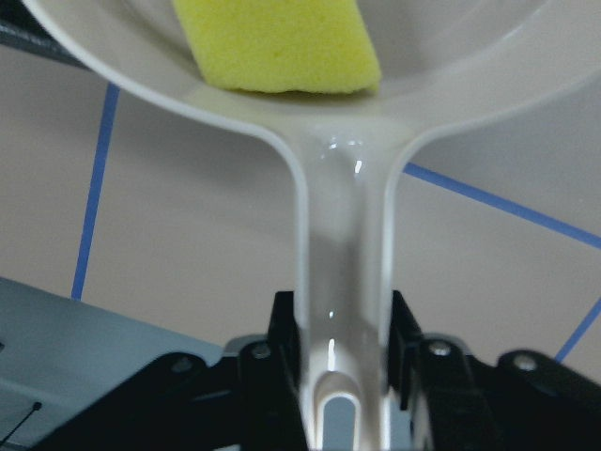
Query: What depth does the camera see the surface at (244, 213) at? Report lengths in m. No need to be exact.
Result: 0.38
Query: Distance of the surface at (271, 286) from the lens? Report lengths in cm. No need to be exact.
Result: 40
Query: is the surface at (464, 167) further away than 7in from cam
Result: Yes
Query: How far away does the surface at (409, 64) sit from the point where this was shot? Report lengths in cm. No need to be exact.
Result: 18
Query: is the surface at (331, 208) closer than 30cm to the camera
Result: Yes
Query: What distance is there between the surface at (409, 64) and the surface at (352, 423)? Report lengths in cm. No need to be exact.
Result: 14
